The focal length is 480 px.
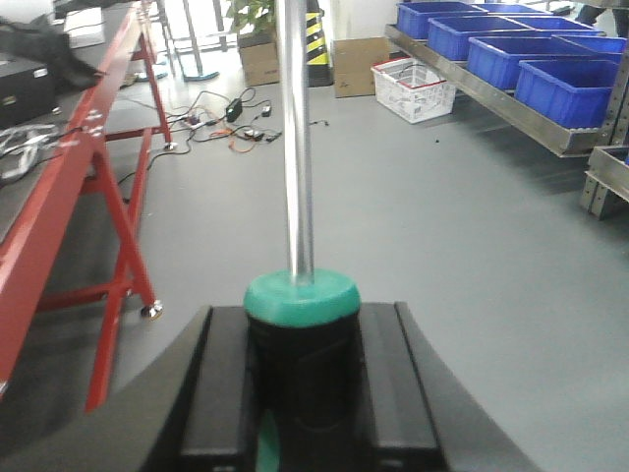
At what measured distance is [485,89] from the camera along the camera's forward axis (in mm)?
2261

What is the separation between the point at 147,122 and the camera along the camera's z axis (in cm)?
312.4

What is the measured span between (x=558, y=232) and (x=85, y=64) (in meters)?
1.784

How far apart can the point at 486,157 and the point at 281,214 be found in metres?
1.086

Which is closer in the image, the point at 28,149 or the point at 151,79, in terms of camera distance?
the point at 28,149

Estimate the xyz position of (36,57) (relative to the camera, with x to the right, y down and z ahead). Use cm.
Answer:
(-74.9, -44.1, 137.1)

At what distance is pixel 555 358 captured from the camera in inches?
56.84

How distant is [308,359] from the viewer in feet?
0.319

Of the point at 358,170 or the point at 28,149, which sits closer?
the point at 28,149

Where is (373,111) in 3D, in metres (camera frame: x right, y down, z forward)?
(0.437, -0.640, 3.020)

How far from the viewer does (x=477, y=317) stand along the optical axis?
159.2 centimetres

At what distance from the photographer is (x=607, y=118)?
1.766m

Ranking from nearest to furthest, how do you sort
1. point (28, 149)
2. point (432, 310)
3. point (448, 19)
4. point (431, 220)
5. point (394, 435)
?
point (394, 435) < point (28, 149) < point (432, 310) < point (431, 220) < point (448, 19)

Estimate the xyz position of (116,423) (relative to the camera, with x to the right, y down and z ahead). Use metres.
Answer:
(-0.028, 0.031, 0.073)

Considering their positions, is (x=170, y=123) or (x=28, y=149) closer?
(x=28, y=149)

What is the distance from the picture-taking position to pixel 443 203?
83.94 inches

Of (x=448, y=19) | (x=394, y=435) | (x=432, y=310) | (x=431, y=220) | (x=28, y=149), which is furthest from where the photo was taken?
(x=448, y=19)

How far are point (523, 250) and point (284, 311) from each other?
1939mm

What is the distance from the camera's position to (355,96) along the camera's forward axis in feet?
10.693

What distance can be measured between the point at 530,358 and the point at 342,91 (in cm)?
223.8

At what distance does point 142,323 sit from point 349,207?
3.226 feet

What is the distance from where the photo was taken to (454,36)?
2500 millimetres

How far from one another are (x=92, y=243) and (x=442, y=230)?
1477mm
